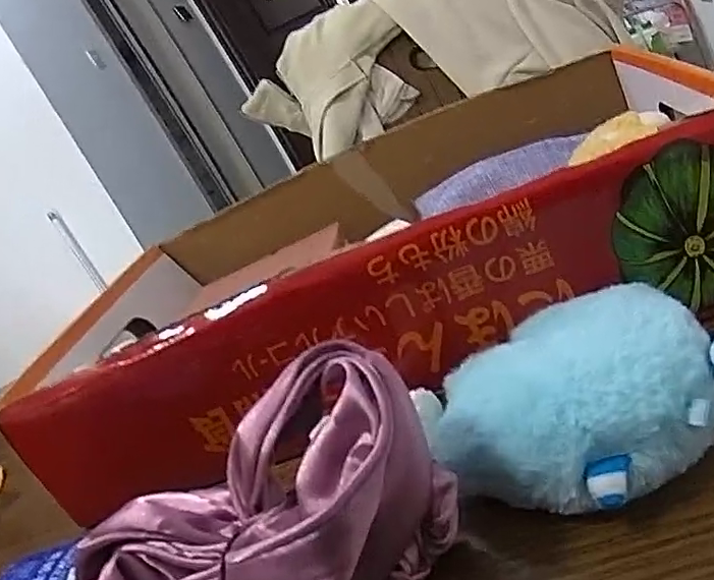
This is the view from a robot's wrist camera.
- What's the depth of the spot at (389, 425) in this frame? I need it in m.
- roughly 0.17 m
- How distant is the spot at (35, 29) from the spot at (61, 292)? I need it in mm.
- roughly 1118 mm
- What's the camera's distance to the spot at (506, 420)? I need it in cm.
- roughly 19 cm
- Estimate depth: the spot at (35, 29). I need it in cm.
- roughly 276 cm
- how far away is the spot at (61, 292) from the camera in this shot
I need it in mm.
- roughly 2925 mm
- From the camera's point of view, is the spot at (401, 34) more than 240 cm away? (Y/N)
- N
